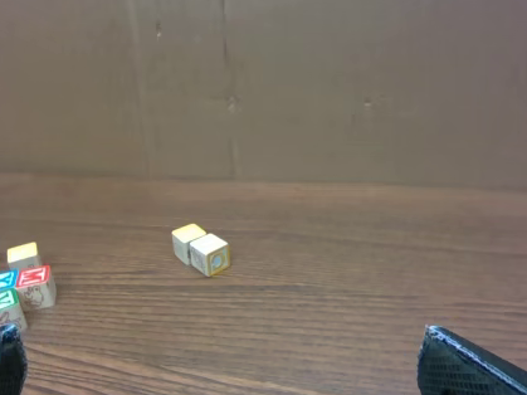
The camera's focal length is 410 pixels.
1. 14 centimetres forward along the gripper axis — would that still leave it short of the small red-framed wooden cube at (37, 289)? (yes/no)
yes
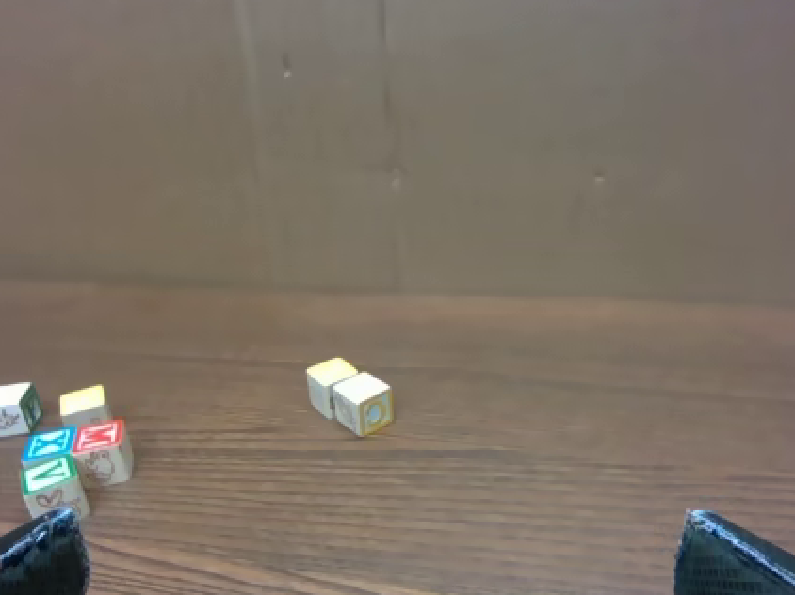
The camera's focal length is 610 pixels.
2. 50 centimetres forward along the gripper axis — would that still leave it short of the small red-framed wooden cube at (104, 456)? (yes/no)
no
